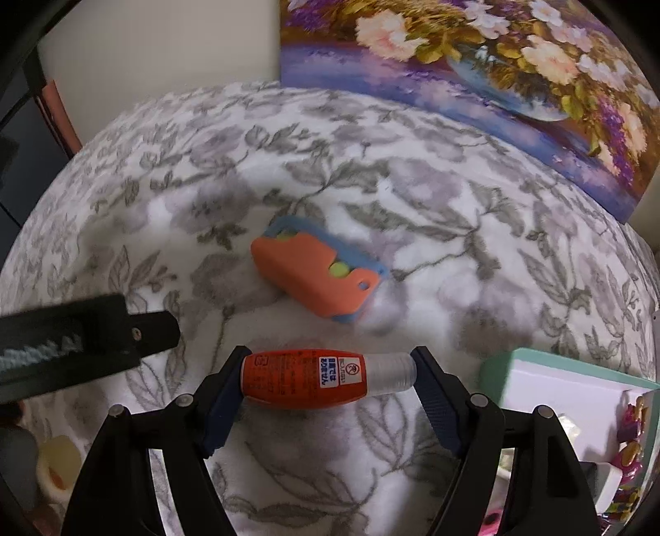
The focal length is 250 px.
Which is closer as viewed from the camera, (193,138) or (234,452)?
(234,452)

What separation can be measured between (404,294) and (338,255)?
44mm

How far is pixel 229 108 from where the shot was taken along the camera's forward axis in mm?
263

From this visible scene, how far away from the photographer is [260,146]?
0.212 m

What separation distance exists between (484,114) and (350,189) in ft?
0.750

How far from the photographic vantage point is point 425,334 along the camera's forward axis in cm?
13.1

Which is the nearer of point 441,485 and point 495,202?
point 441,485

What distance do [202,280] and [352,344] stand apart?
0.102 metres

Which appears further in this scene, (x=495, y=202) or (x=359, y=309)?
(x=495, y=202)

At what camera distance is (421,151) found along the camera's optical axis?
0.663 ft

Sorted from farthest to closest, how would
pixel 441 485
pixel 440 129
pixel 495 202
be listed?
pixel 440 129 > pixel 495 202 > pixel 441 485

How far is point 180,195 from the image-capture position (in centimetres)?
17.2

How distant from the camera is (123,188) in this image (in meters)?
0.204

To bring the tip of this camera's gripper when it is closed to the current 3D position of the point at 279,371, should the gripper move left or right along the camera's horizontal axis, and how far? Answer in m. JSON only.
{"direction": "left", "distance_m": 0.021}

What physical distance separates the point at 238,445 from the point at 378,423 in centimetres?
7.4

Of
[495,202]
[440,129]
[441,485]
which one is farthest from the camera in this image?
[440,129]

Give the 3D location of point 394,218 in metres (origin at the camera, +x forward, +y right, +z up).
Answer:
(0.164, 0.045, 0.044)

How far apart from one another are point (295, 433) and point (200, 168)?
0.763 feet

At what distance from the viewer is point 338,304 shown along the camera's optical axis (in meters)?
0.118

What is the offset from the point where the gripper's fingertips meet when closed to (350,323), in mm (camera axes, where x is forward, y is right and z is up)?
(6, 10, 15)

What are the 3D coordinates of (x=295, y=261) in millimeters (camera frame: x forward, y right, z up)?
(129, -17, 11)

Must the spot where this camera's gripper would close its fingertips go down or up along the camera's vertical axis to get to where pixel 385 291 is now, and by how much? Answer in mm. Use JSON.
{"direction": "up", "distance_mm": 32}

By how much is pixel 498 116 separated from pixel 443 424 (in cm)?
33.5

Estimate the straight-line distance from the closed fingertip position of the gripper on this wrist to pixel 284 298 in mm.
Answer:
41

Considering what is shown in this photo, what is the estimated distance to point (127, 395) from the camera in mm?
114

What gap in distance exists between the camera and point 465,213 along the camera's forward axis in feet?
0.547

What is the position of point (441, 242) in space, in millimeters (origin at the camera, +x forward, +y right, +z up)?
(155, 75, 27)
